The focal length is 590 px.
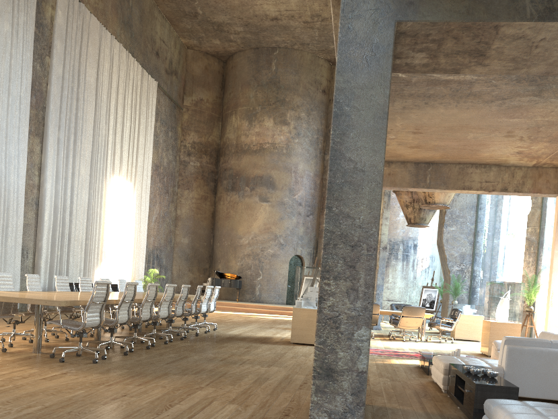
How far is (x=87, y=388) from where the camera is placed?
5417mm

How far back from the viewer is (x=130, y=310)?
8.41 m

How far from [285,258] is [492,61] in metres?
21.1

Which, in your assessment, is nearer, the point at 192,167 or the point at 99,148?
the point at 99,148

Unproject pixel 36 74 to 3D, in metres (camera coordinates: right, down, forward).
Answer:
(-6.17, -3.38, 15.60)

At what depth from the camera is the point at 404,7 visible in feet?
16.5

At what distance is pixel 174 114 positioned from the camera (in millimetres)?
26699

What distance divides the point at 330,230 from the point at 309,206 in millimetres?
22504

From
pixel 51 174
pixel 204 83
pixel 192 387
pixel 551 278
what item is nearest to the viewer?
pixel 192 387

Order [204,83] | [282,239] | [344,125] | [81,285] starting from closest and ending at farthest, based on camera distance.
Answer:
1. [344,125]
2. [81,285]
3. [282,239]
4. [204,83]

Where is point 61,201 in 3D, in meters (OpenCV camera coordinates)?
(-6.02, -0.21, 16.46)

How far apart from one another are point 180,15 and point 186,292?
1682 centimetres

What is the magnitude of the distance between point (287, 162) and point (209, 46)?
6.26m

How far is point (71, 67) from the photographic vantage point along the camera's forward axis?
17.2 metres

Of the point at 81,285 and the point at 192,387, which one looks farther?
the point at 81,285

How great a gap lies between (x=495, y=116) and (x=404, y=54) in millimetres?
4148

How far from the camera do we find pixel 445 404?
602 centimetres

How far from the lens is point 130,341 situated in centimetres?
979

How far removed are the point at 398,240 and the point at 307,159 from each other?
550 cm

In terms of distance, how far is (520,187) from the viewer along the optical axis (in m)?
12.2

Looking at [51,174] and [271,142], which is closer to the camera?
[51,174]

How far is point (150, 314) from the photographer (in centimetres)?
929

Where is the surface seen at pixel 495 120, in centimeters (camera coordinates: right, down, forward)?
(327, -131, 943)
